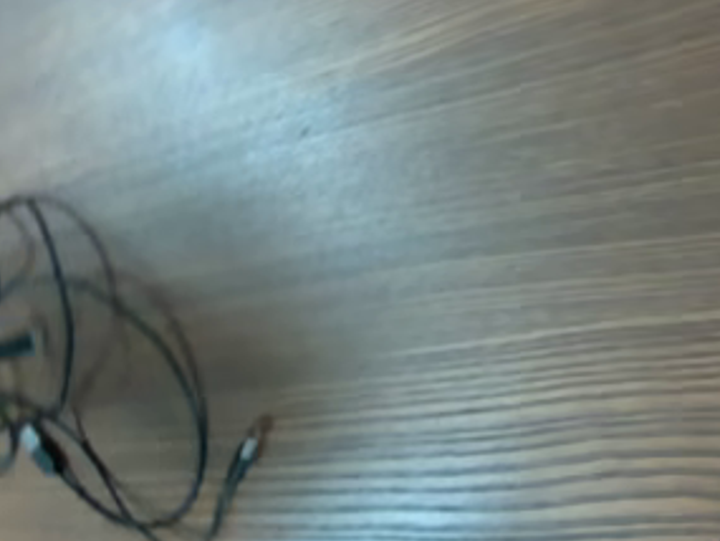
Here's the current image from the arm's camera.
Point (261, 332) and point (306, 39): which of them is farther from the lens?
point (261, 332)
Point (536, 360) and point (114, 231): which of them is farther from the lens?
point (114, 231)
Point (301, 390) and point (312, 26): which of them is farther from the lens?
point (301, 390)
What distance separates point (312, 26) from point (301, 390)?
0.169 m
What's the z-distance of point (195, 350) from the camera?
0.422 m
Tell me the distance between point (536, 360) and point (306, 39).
0.165 m
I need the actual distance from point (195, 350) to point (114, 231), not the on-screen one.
0.076 m
